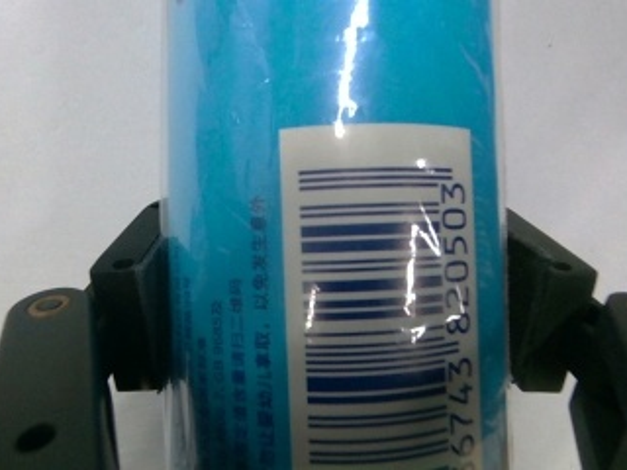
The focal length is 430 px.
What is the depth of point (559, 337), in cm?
7.6
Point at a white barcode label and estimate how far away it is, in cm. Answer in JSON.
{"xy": [381, 288], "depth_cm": 5.8}
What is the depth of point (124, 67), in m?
0.12
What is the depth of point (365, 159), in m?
0.06
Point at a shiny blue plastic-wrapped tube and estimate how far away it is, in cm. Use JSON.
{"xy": [334, 204], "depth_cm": 5.8}
